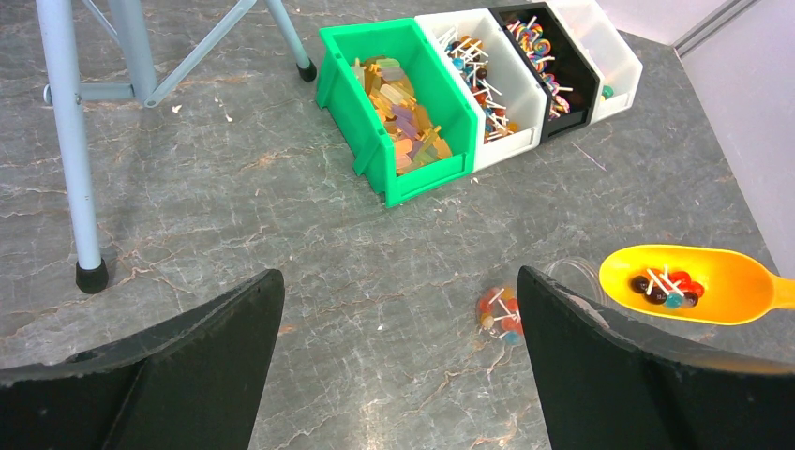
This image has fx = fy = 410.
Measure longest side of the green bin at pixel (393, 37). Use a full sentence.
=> In the real world, the longest dimension of the green bin at pixel (393, 37) is about 0.185 m.
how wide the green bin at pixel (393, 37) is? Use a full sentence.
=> The true width of the green bin at pixel (393, 37) is 0.130 m.
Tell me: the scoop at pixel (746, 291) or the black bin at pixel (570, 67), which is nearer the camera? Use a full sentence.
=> Comparing how far the scoop at pixel (746, 291) and the black bin at pixel (570, 67) are from the camera, the nearer is the scoop.
